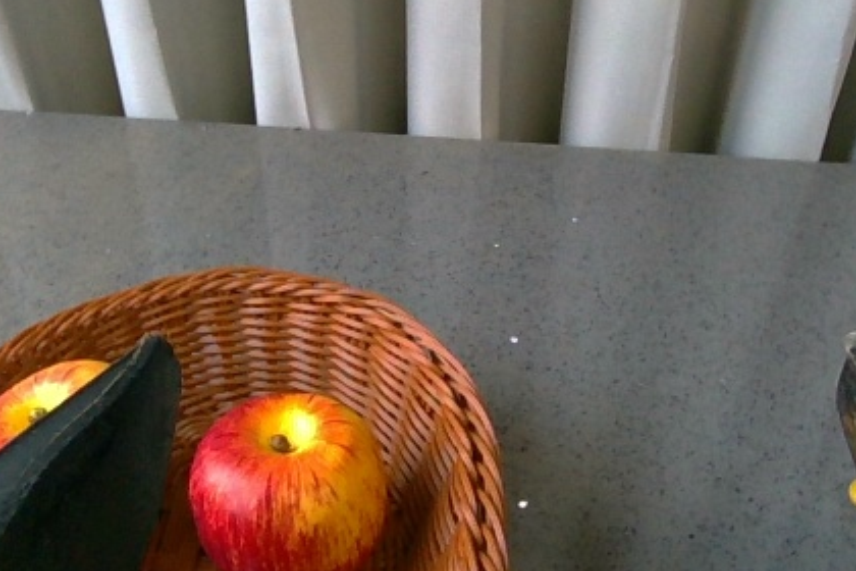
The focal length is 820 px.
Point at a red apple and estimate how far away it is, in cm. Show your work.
Pixel: (286, 492)
Endpoints: (188, 496), (390, 496)
Apparent span = 390 - 188 = 202 px
Real span ≈ 7.4 cm
Distance = focal length × real span / apparent span = 820 × 7.4 / 202 = 30.0 cm
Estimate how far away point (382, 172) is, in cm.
64.9
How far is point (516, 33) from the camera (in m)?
0.656
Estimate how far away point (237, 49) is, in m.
0.708
